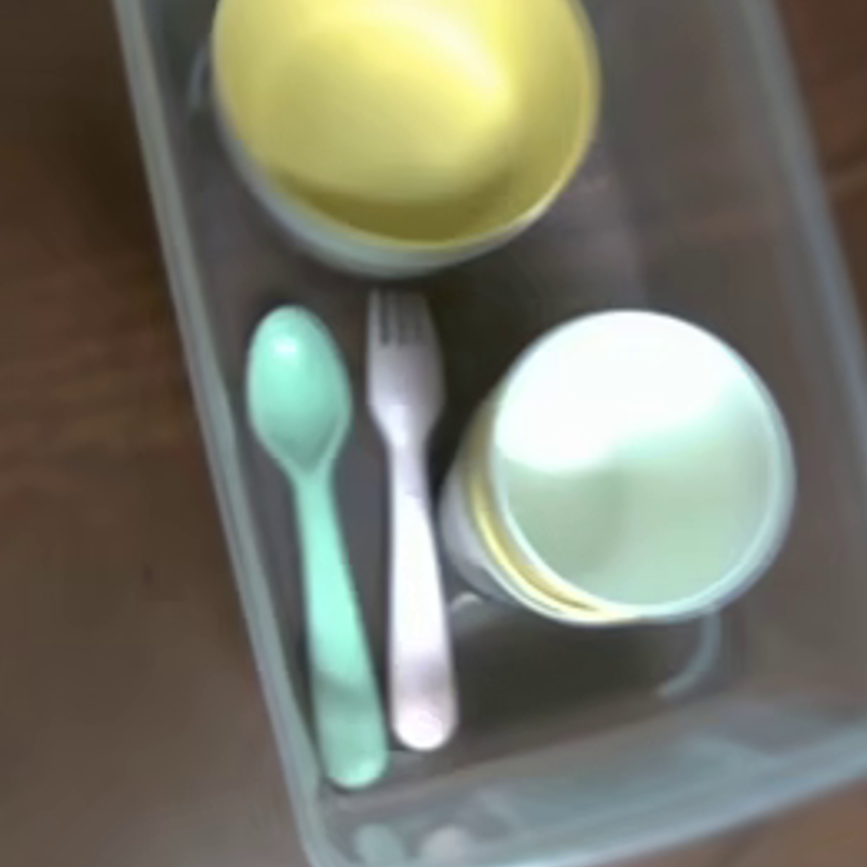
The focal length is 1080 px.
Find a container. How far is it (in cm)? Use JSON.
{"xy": [659, 729], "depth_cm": 38.9}
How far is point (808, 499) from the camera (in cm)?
35.3
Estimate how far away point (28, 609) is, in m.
0.352
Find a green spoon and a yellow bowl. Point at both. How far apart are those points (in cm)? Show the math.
Green spoon: at (297, 363), depth ~ 36.2 cm
Yellow bowl: at (406, 81), depth ~ 35.2 cm
Offset across the image ~ 9.8 cm
Depth offset = 36.2 - 35.2 = 1.0 cm
Straight-line distance = sqrt(offset across the image**2 + depth offset**2) = sqrt(9.8**2 + 1.0**2) = 9.9 cm
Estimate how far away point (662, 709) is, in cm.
39.2
